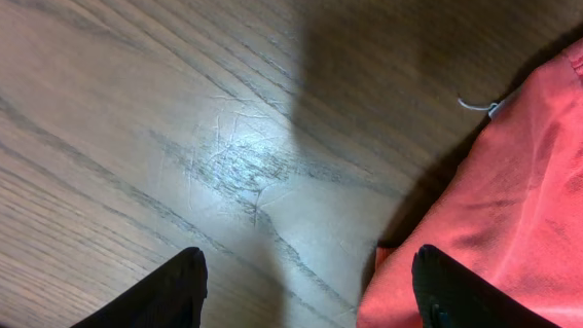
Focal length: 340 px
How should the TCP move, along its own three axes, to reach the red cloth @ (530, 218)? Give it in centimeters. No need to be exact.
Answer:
11 centimeters right, 3 centimeters down, 6 centimeters forward
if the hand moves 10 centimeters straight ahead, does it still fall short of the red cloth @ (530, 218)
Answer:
No
